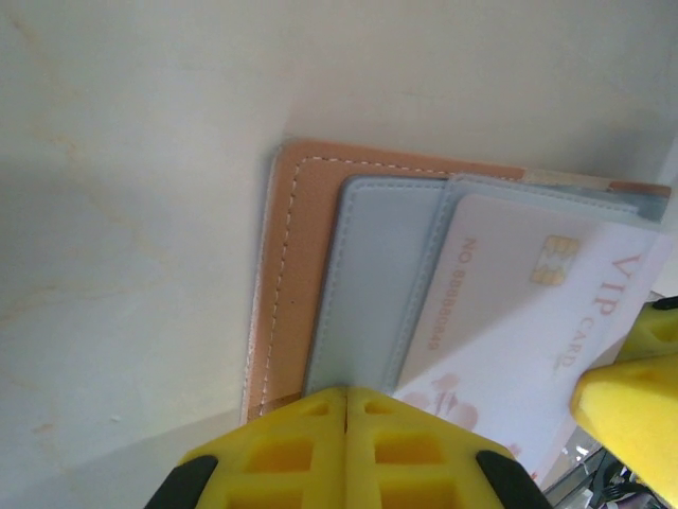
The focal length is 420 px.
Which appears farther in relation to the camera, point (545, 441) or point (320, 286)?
point (545, 441)

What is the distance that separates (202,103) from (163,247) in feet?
0.072

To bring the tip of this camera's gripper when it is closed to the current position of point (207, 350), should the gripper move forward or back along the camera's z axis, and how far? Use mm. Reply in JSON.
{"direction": "back", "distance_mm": 19}

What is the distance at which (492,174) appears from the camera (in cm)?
8.8

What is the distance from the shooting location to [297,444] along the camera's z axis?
71mm

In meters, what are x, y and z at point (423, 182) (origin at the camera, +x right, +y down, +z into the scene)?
(0.015, -0.013, 0.077)

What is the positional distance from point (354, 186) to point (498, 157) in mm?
51

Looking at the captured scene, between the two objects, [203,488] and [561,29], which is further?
[561,29]

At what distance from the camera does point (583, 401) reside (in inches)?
4.13

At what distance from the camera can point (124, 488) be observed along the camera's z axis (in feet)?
0.245

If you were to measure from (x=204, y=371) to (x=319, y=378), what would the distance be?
2.3 centimetres

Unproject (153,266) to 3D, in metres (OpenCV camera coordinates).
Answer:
(-0.028, 0.002, 0.063)

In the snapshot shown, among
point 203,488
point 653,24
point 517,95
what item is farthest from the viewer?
point 653,24

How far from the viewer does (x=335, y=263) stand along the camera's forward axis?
0.076 metres

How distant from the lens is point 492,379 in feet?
0.332

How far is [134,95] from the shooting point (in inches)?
2.12

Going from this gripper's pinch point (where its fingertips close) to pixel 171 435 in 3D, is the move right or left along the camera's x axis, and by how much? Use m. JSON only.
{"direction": "left", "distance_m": 0.033}

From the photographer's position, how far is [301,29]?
6.3cm

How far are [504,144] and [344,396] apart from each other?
0.235 feet

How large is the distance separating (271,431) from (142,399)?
23 millimetres

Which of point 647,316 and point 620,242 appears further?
point 647,316

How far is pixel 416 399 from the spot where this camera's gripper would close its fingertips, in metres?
0.017

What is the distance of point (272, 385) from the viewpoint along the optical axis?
0.272 feet

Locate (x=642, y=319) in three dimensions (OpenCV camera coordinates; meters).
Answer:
(0.084, 0.018, 0.114)

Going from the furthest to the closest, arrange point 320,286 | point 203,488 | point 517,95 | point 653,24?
1. point 653,24
2. point 517,95
3. point 320,286
4. point 203,488

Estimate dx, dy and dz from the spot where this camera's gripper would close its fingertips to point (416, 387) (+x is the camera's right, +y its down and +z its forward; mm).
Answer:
(16, -4, 3)

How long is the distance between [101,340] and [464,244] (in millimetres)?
67
